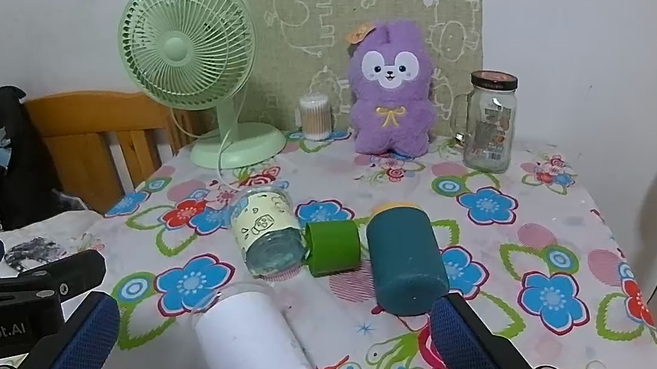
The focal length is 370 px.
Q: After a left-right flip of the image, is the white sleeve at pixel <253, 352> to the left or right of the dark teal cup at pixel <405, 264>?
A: right
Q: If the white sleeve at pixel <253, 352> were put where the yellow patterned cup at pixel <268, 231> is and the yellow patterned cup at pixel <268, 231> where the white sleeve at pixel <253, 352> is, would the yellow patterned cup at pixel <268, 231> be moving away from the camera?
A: no
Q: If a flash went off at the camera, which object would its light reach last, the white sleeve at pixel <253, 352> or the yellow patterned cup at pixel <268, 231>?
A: the yellow patterned cup
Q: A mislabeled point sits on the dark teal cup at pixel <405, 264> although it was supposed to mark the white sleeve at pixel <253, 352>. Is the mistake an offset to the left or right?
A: right
